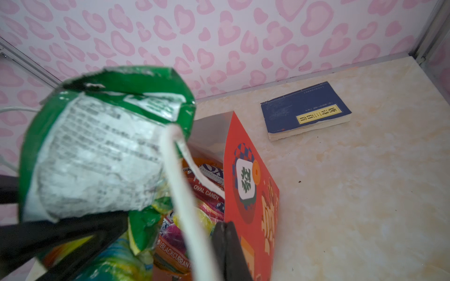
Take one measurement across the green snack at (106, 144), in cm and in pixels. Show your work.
Actual span ≈ 7.1 cm
Edges: (105, 68), (108, 211)
Apparent span = √((108 − 105)² + (211 − 68)²) = 143 px
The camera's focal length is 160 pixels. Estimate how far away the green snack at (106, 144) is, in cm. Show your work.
Distance = focal length × actual span / apparent span = 160 × 7.1 / 143 = 7.9 cm
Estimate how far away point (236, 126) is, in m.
0.16
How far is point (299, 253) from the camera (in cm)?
28.4
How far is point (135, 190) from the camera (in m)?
0.09
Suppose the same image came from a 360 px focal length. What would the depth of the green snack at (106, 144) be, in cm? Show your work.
Distance = focal length × actual span / apparent span = 360 × 7.1 / 143 = 17.9 cm
